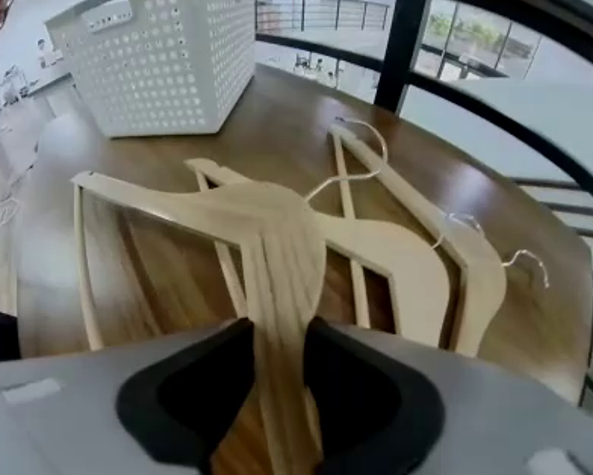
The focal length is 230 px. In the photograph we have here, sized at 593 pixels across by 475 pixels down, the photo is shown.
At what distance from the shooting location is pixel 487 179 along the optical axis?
27.4 cm

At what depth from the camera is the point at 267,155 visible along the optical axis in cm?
28.1

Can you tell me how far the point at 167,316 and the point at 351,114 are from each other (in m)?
0.388

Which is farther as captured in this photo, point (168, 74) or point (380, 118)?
point (380, 118)

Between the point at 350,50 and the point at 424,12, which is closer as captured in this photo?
the point at 424,12

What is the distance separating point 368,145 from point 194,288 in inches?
11.02

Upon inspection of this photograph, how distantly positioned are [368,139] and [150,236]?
306 mm

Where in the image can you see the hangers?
[279, 227]

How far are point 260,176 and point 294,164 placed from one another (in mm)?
45

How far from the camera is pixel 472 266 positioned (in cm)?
18.6

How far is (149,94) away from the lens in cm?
24.0

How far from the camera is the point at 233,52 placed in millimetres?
287

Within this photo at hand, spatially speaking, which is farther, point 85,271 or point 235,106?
point 235,106

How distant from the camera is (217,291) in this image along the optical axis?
0.177 metres

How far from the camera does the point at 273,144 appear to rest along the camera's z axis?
0.966ft

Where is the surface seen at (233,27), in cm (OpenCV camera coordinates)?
(-9.5, -32.1, 26.2)

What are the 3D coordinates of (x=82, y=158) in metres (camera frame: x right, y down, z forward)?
(-0.355, -0.122, 0.278)

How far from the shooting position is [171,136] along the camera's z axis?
30.5 centimetres
